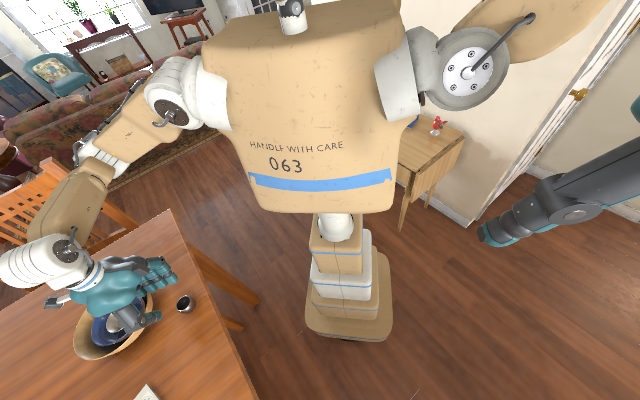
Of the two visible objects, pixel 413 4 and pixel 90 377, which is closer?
pixel 90 377

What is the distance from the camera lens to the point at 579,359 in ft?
4.015

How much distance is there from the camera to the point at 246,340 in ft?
4.990

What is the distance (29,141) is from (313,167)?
315.5cm

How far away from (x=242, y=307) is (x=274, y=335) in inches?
12.23

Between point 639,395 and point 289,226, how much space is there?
2110 millimetres

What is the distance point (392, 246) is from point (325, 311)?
29.79 inches

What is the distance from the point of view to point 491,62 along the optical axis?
0.298m

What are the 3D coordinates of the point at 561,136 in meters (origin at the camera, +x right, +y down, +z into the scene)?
(1.697, -0.446, 1.646)

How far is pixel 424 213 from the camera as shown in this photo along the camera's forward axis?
187.2 cm

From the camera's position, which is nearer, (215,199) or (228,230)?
(228,230)

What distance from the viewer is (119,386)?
0.592m

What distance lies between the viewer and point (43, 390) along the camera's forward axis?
2.012 ft

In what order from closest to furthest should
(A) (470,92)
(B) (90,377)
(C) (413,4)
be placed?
(A) (470,92) < (B) (90,377) < (C) (413,4)

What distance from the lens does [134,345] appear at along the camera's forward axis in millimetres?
646

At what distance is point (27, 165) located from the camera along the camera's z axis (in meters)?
2.886

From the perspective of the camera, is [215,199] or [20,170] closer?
[215,199]

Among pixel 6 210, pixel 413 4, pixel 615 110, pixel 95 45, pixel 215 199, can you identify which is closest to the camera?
pixel 6 210

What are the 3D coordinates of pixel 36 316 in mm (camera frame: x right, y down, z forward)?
(-901, 370, 744)

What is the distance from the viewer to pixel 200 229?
212.5 cm

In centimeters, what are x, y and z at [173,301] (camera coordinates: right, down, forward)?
(-44.0, 30.5, 70.4)

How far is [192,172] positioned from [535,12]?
289.2 centimetres

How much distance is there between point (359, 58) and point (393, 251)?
1.589m
